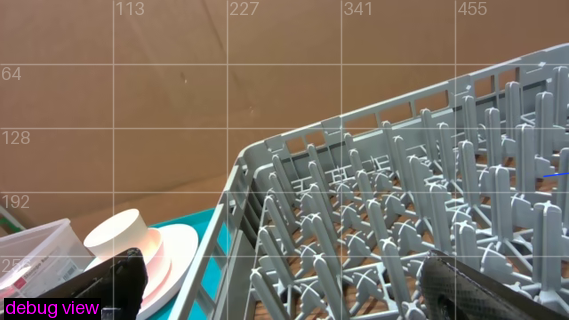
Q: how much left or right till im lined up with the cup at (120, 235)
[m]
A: left: 0.209
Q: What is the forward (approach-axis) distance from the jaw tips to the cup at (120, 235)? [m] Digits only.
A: 0.220
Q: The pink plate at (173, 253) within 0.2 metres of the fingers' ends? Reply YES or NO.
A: NO
